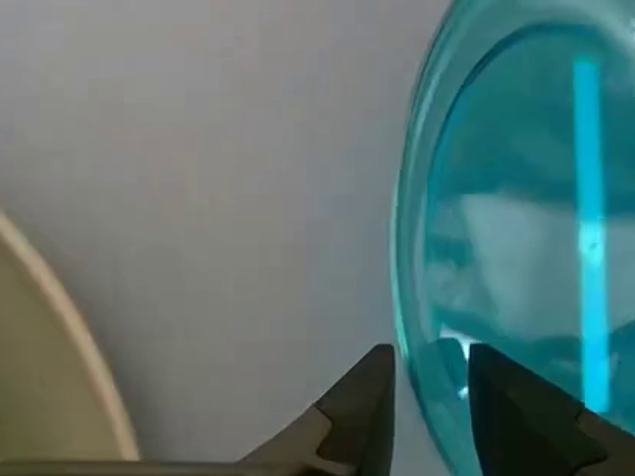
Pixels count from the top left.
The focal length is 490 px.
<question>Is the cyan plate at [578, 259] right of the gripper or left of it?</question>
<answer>right</answer>
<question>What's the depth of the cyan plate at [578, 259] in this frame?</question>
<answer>15.8 cm</answer>
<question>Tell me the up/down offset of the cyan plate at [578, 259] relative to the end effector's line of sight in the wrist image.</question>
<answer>0.7 cm up</answer>
